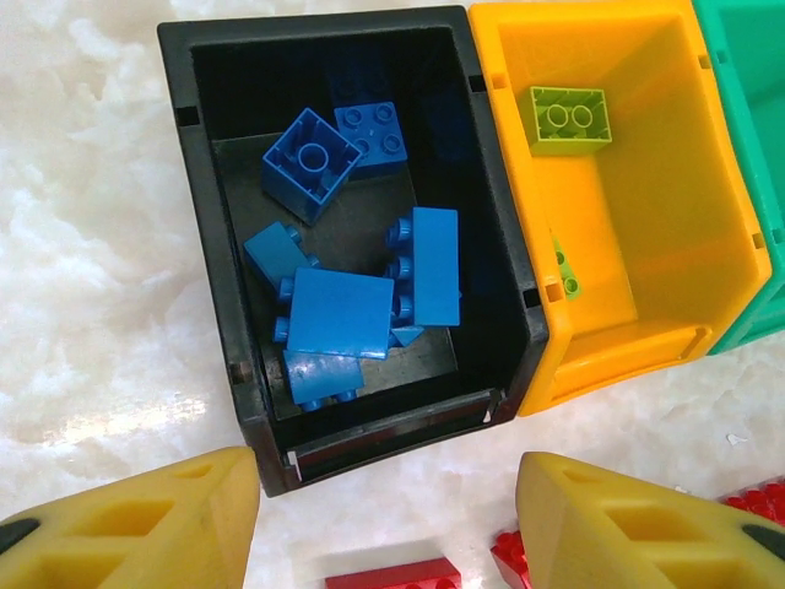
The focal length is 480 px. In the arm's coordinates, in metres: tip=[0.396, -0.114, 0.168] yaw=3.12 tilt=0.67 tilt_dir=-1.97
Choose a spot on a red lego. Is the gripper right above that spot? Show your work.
Red lego: at (429, 571)
Where the gripper would land: (307, 418)
Error right in the image ≈ 0.065 m
Error up in the image ≈ -0.078 m
Image right, in the arm's axes = (cos(yaw), sin(yaw)) = (cos(3.12), sin(3.12)) = (-1.000, 0.022)
Image up, in the arm's axes = (-sin(yaw), cos(yaw)) = (-0.022, -1.000)
Move = error right × image right + error up × image up = 0.065 × (-1.000, 0.022) + (-0.078) × (-0.022, -1.000) = (-0.063, 0.079) m
New position = tip + move = (0.396, -0.114) + (-0.063, 0.079) = (0.333, -0.035) m
Length of the move = √((-0.063)² + 0.079²) = 0.101 m
Lined up (within 0.02 m)? 0.101 ≥ 0.02, so no
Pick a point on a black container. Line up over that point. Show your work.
Black container: at (243, 76)
Where the gripper would land: (307, 418)
Error right in the image ≈ -0.034 m
Error up in the image ≈ 0.136 m
Image right, in the arm's axes = (cos(yaw), sin(yaw)) = (cos(3.12), sin(3.12)) = (-1.000, 0.022)
Image up, in the arm's axes = (-sin(yaw), cos(yaw)) = (-0.022, -1.000)
Move = error right × image right + error up × image up = -0.034 × (-1.000, 0.022) + 0.136 × (-0.022, -1.000) = (0.031, -0.137) m
New position = tip + move = (0.396, -0.114) + (0.031, -0.137) = (0.427, -0.251) m
Length of the move = √(0.031² + (-0.137)²) = 0.140 m
Lined up to begin with (within 0.02 m)? 0.140 ≥ 0.02, so no
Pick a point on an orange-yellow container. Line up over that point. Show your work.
Orange-yellow container: at (653, 220)
Where the gripper would land: (307, 418)
Error right in the image ≈ 0.186 m
Error up in the image ≈ 0.103 m
Image right, in the arm's axes = (cos(yaw), sin(yaw)) = (cos(3.12), sin(3.12)) = (-1.000, 0.022)
Image up, in the arm's axes = (-sin(yaw), cos(yaw)) = (-0.022, -1.000)
Move = error right × image right + error up × image up = 0.186 × (-1.000, 0.022) + 0.103 × (-0.022, -1.000) = (-0.188, -0.099) m
New position = tip + move = (0.396, -0.114) + (-0.188, -0.099) = (0.208, -0.213) m
Length of the move = √((-0.188)² + (-0.099)²) = 0.212 m
Lined up to begin with (within 0.02 m)? 0.212 ≥ 0.02, so no
